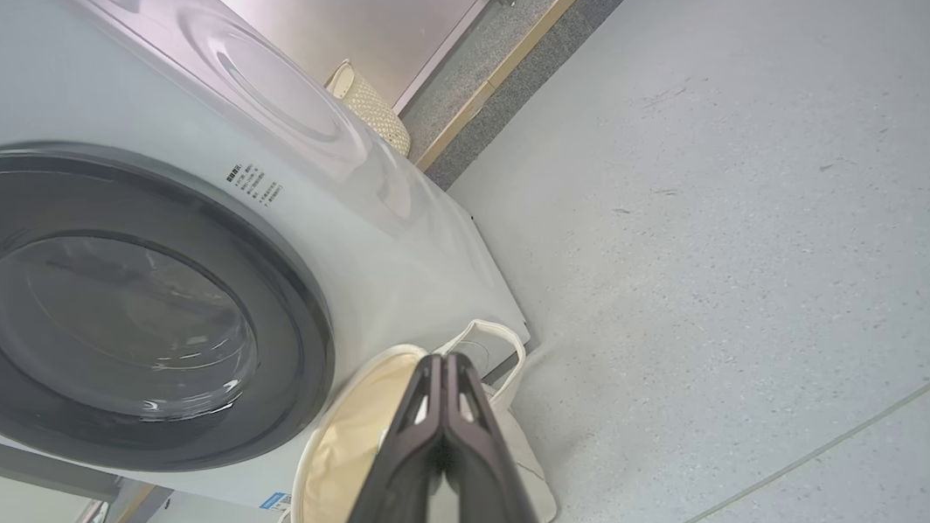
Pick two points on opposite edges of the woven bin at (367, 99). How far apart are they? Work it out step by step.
Real size ≈ 24.1 cm
Edge pixels: (333, 70), (410, 137)
Apparent size = √((410 − 333)² + (137 − 70)²) = 102 px
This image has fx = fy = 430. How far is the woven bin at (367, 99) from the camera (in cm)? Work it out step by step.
Distance from the camera = focal length × real size ÷ apparent size = 430 × 24.1 ÷ 102 = 101.6 cm
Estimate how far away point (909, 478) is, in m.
0.319
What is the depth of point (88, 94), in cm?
35.5
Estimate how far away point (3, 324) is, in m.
0.488
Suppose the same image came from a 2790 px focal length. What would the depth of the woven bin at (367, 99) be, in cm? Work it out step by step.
Distance from the camera = focal length × real size ÷ apparent size = 2790 × 24.1 ÷ 102 = 659.2 cm
